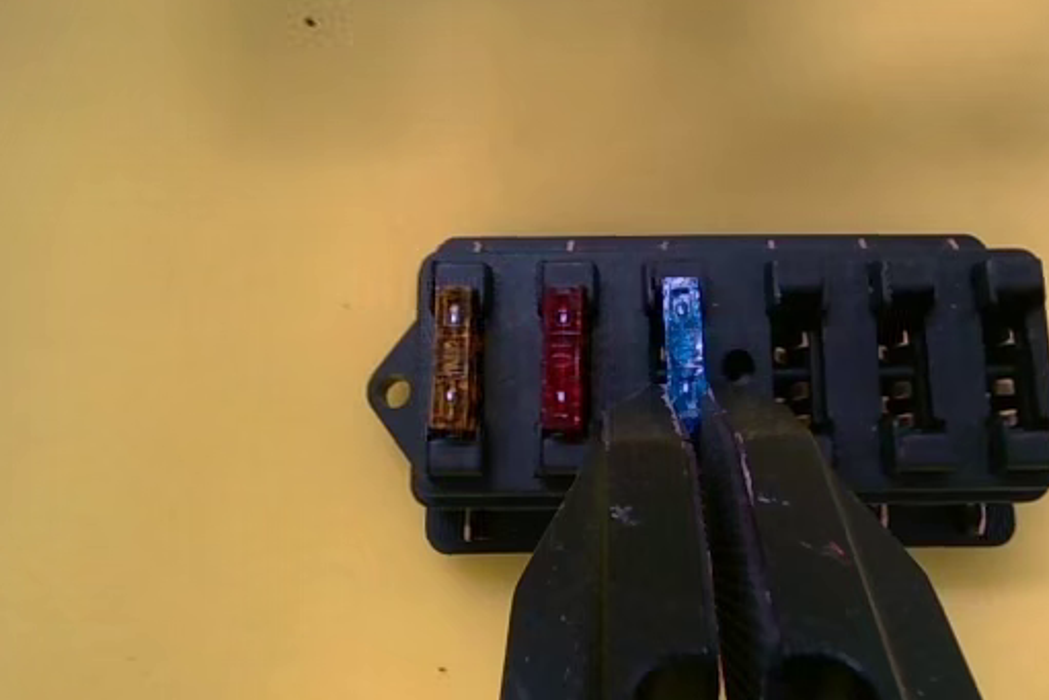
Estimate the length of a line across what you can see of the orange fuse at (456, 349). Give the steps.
Real size: about 2.1 cm
Opposite edges: (453, 435), (459, 286)
Size in pixels = sqrt((459 - 453)^2 + (435 - 286)^2) = 149 px
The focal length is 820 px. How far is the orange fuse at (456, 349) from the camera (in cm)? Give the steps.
Distance = focal length * real size / size in pixels = 820 * 2.1 / 149 = 11.6 cm
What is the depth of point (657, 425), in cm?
8.4
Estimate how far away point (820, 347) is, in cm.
11.4
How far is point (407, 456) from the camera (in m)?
0.126
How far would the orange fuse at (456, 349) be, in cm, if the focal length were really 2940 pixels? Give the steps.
Distance = focal length * real size / size in pixels = 2940 * 2.1 / 149 = 41.4 cm
